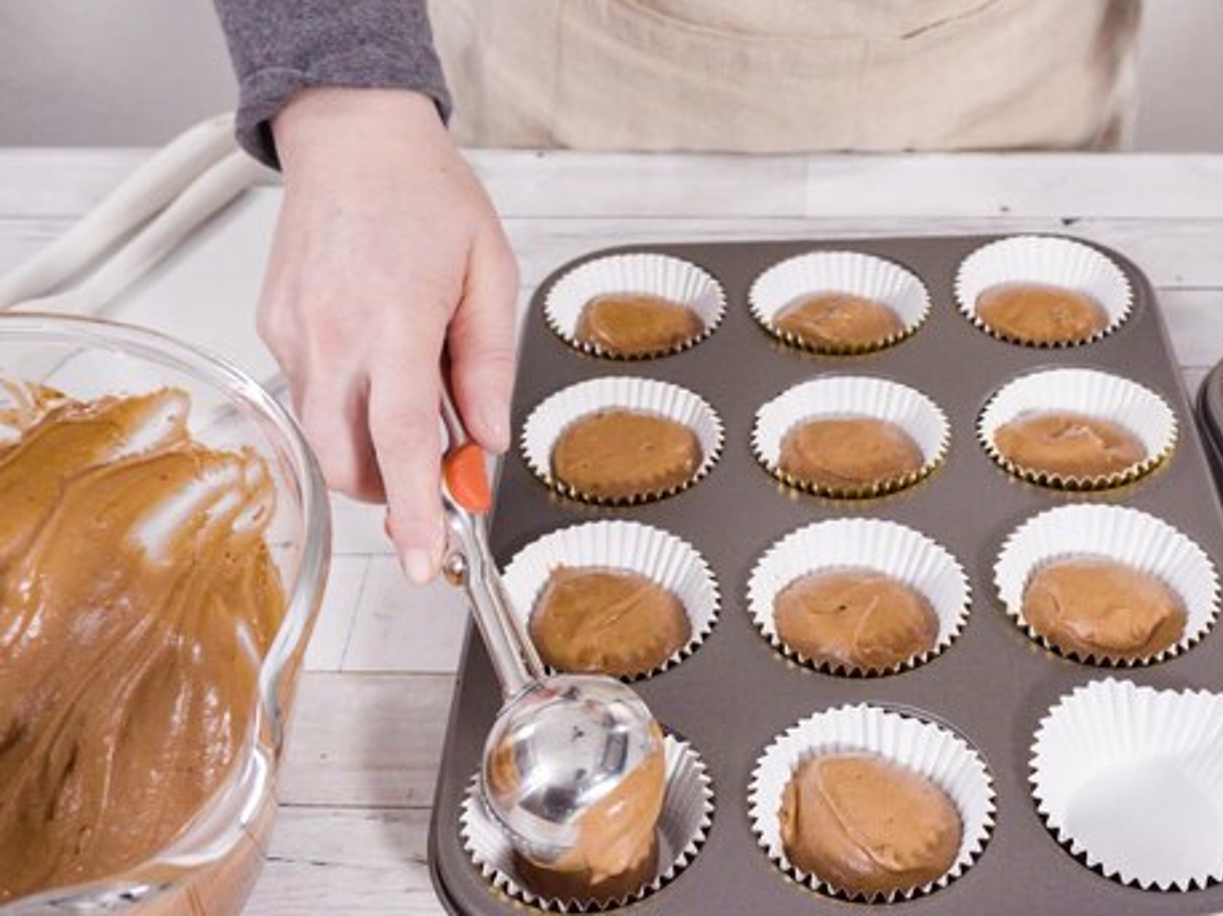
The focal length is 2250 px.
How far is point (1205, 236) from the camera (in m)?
0.82
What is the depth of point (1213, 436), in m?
0.71
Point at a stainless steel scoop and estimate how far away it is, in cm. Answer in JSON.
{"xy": [538, 706], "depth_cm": 57.5}
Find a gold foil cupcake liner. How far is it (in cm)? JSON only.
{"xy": [1144, 781], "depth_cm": 62.1}
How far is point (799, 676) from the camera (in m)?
0.63
